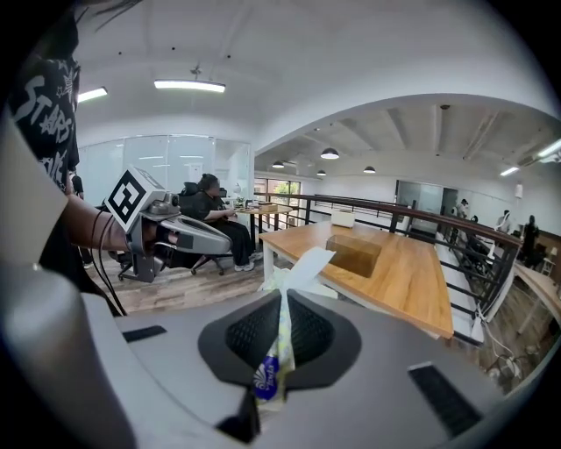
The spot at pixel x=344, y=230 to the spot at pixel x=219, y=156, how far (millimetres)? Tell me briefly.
From the spot at pixel x=344, y=230 to the spot at pixel x=219, y=156 it is 3523 mm.
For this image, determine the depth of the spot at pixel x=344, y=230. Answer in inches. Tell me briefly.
The depth of the spot at pixel x=344, y=230 is 42.8 in.
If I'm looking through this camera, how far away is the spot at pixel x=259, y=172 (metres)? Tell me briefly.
The camera sees the spot at pixel x=259, y=172 at a depth of 6.425 m.
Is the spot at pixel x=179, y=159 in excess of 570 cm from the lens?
nope
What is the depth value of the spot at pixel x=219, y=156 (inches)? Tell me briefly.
The depth of the spot at pixel x=219, y=156 is 121.8 in.
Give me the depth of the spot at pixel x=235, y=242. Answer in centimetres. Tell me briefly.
The z-distance from the camera to the spot at pixel x=235, y=242 is 171.5 cm.
